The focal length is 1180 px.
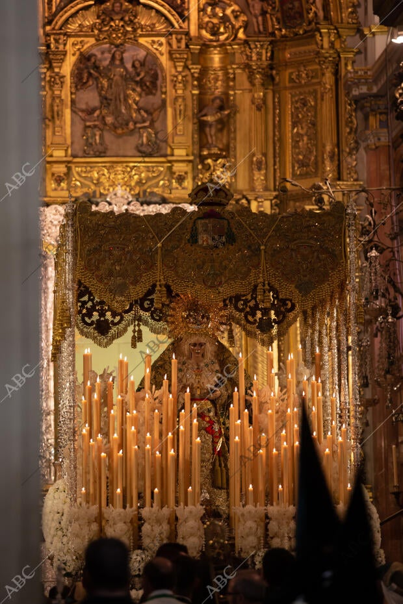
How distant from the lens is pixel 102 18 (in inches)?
595

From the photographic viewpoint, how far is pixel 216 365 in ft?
32.3

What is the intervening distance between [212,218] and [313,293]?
96 cm

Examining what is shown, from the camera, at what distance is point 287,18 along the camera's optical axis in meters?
15.1

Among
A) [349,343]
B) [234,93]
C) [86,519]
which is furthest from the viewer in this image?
[234,93]

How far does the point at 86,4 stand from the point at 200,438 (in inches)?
296

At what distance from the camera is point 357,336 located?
8961 millimetres

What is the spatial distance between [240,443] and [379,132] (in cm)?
625

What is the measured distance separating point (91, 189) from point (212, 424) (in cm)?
587

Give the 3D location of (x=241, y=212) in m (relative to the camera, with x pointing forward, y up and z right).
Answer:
(9.05, 0.69, 0.31)

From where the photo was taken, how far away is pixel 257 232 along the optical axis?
29.6 feet

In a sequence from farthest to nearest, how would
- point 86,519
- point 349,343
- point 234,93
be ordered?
point 234,93 > point 349,343 > point 86,519

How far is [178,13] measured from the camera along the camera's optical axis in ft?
49.6

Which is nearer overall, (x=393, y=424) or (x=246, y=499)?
(x=246, y=499)

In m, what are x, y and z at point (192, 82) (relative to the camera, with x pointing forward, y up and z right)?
(15.07, 2.82, -0.12)

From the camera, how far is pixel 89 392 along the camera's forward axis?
9141 millimetres

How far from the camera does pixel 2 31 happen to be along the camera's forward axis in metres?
5.66

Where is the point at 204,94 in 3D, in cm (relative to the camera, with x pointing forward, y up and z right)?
(1525, 269, 4)

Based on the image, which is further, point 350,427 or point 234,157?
point 234,157

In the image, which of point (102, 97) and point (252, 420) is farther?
point (102, 97)

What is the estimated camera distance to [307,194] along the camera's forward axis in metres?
14.4

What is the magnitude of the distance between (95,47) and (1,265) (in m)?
10.2

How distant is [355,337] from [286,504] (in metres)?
1.36
